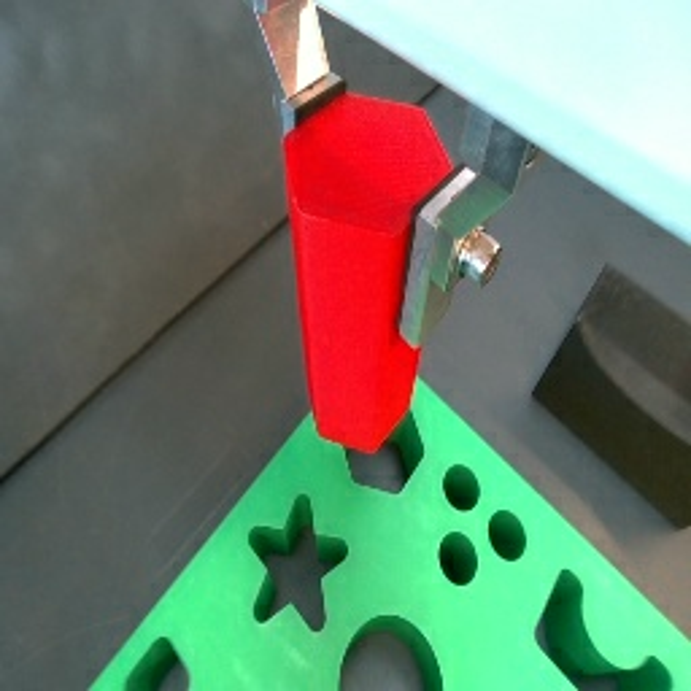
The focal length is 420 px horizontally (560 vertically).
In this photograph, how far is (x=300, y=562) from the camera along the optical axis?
27.8cm

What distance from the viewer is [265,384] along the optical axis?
34.2cm

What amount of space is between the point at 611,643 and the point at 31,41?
0.454 m

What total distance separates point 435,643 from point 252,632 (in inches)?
3.82

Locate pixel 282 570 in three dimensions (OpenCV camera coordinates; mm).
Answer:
(-36, 109, 275)

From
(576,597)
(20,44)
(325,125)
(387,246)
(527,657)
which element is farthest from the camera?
(20,44)

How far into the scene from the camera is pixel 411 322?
130mm

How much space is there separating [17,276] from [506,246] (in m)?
0.409

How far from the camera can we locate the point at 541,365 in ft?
1.159

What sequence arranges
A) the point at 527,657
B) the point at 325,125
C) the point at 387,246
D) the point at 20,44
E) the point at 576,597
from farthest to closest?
the point at 20,44
the point at 576,597
the point at 527,657
the point at 325,125
the point at 387,246

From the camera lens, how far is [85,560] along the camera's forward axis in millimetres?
283

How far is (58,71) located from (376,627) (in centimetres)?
35.3

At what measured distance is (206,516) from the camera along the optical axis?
0.973ft

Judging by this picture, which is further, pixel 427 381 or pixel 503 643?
pixel 427 381

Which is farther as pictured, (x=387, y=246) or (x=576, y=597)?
(x=576, y=597)

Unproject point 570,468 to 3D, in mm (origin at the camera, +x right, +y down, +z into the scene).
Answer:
(175, 68, 315)

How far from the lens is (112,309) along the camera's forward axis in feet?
1.100

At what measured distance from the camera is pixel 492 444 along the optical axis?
32.3 cm

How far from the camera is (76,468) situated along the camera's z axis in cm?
31.0

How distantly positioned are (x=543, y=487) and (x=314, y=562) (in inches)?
6.78

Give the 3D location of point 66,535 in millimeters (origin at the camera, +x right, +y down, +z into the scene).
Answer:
(-188, 97, 290)

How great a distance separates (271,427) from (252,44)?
257mm

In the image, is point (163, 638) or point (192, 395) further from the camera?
point (192, 395)
